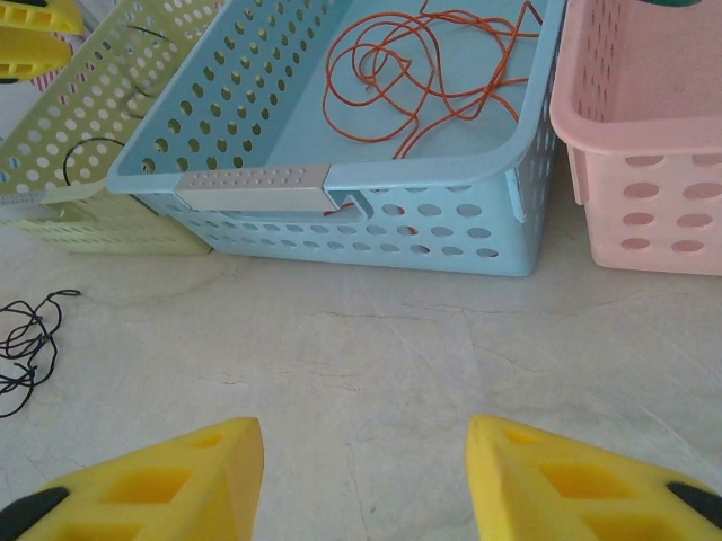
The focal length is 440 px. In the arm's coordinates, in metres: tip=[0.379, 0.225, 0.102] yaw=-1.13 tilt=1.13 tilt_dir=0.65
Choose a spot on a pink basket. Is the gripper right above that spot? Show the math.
Pink basket: at (637, 87)
Where the gripper would land: (463, 501)
Offset right in the picture ≈ 0.113 m
Offset up in the picture ≈ 0.170 m
Picture right, in the arm's axes = (cos(yaw), sin(yaw)) = (cos(-1.13), sin(-1.13)) = (0.427, -0.904)
Picture up, in the arm's axes = (-sin(yaw), cos(yaw)) = (0.904, 0.427)
Move = offset right × picture right + offset up × picture up = 0.113 × (0.427, -0.904) + 0.170 × (0.904, 0.427) = (0.202, -0.030) m
New position = tip + move = (0.379, 0.225) + (0.202, -0.030) = (0.581, 0.195) m
Distance to move = √(0.202² + (-0.030)²) = 0.204 m
Lined up (within 0.02 m)? 0.204 ≥ 0.02, so no
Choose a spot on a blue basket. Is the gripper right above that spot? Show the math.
Blue basket: at (237, 154)
Where the gripper would land: (463, 501)
Offset right in the picture ≈ -0.111 m
Offset up in the picture ≈ 0.209 m
Picture right, in the arm's axes = (cos(yaw), sin(yaw)) = (cos(-1.13), sin(-1.13)) = (0.427, -0.904)
Picture up, in the arm's axes = (-sin(yaw), cos(yaw)) = (0.904, 0.427)
Move = offset right × picture right + offset up × picture up = -0.111 × (0.427, -0.904) + 0.209 × (0.904, 0.427) = (0.142, 0.190) m
New position = tip + move = (0.379, 0.225) + (0.142, 0.190) = (0.521, 0.415) m
Distance to move = √(0.142² + 0.190²) = 0.237 m
Lined up (within 0.02 m)? 0.237 ≥ 0.02, so no
